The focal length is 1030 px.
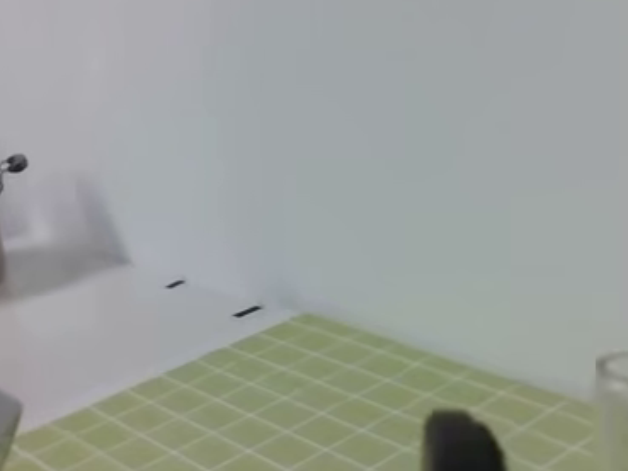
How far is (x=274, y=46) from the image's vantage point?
1.02 meters

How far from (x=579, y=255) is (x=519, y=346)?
0.366ft

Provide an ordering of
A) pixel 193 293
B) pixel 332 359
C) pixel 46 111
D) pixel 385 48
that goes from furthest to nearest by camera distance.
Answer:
pixel 46 111
pixel 193 293
pixel 332 359
pixel 385 48

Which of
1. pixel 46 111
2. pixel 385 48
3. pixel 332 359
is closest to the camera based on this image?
pixel 385 48

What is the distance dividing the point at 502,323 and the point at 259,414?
0.22m

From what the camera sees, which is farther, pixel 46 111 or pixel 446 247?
pixel 46 111

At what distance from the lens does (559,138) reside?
0.80 metres

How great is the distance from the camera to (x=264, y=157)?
3.550 ft

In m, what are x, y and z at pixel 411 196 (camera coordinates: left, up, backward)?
(-0.088, 0.035, -0.940)

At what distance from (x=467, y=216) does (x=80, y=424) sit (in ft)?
1.24

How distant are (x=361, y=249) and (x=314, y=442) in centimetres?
24.6

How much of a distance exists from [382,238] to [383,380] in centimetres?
14.0

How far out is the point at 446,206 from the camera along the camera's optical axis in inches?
35.84

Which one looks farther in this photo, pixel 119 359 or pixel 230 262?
pixel 230 262

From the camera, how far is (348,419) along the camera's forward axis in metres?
0.86

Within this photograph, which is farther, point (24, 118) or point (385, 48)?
point (24, 118)

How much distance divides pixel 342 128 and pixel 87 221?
0.56 m

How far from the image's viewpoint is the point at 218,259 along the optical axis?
1199mm

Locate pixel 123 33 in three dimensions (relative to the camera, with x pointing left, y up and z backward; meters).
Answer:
(0.224, 0.238, -1.219)

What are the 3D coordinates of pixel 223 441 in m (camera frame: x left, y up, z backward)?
(0.073, -0.168, -0.834)

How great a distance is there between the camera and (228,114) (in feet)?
3.64

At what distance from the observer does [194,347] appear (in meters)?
1.04

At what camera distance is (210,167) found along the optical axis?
1.16m
